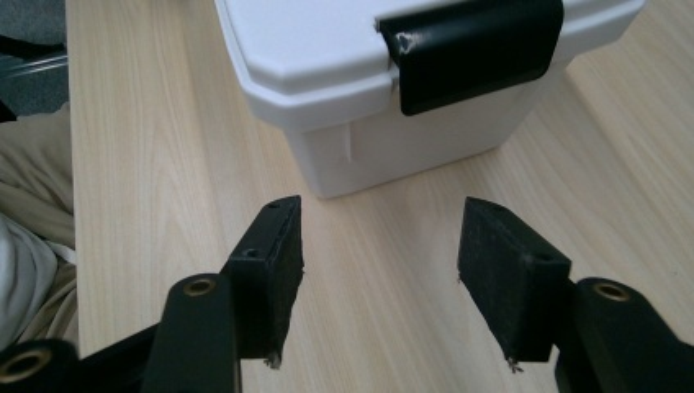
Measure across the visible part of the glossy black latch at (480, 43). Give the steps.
Real span ≈ 6.5 cm
Edges: (398, 67), (562, 21)
Span in pixels = sqrt((562 - 398)^2 + (67 - 21)^2) = 170 px
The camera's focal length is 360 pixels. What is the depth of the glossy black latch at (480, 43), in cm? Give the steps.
Depth = focal length * real span / span in pixels = 360 * 6.5 / 170 = 13.8 cm
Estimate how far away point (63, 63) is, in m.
1.10
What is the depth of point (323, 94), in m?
0.13
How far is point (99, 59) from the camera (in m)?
0.32
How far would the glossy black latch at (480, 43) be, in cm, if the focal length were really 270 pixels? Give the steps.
Depth = focal length * real span / span in pixels = 270 * 6.5 / 170 = 10.3 cm
